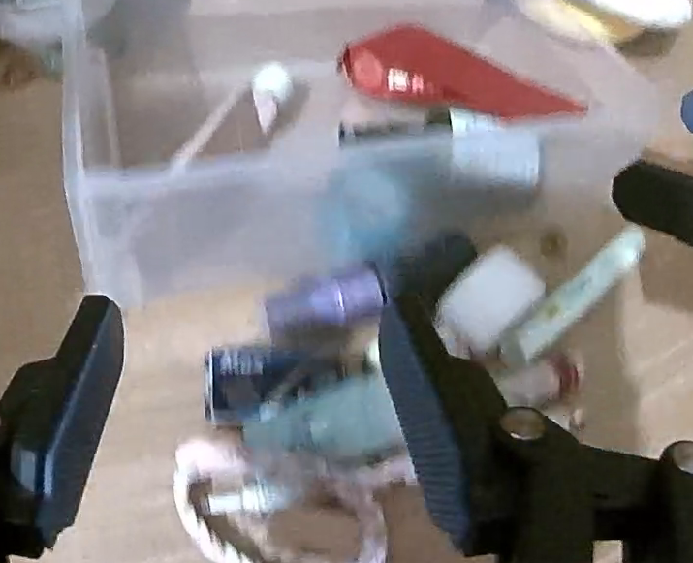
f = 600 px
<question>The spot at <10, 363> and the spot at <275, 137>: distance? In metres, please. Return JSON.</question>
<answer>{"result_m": 0.168}</answer>
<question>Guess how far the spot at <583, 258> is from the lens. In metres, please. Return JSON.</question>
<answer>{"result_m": 0.282}</answer>
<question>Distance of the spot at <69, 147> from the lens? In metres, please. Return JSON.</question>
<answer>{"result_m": 0.157}</answer>
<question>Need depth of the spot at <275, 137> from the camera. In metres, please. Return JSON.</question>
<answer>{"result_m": 0.290}</answer>
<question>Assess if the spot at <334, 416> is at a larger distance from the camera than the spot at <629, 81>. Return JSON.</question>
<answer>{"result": false}</answer>
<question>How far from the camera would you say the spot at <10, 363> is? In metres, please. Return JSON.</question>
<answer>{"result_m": 0.194}</answer>
